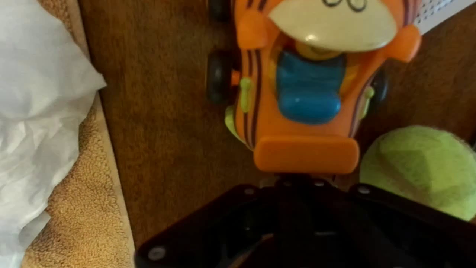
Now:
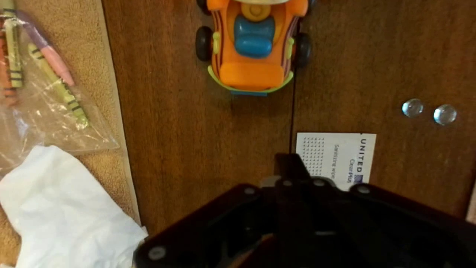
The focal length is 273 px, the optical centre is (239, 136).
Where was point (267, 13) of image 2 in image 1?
moved
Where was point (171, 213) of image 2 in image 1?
[150, 55]
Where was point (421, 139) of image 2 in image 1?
out of view
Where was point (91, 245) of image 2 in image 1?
out of view
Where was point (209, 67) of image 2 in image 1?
moved
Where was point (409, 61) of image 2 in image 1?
out of view
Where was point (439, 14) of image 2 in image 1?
out of view
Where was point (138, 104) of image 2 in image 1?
out of view
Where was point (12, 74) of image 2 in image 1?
out of view
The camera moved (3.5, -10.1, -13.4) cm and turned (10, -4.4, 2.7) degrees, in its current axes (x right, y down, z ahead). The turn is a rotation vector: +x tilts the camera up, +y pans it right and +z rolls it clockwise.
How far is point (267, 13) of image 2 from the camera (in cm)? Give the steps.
Same point in image 1: it moved, so can't triangulate
Depth by eye ≈ 20.5 cm
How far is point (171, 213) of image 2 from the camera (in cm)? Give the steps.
Same point in image 1: (150, 55)
Lens distortion: small
Without the rotation = (150, 55) rotated by (-10, 4.4, -2.7) degrees = (173, 109)
Disparity in y = 109 - 213 = -104 px
Pixels from centre = 109 - 136 = -27 px
Depth = (focal length × move down - pixels from centre × move ahead) / disparity = (273 × (-10.1) - (-27) × (-13.4)) / (-104) = (-2757.3 - 361.8) / (-104) = -3119.1 / (-104) = 30.0 cm
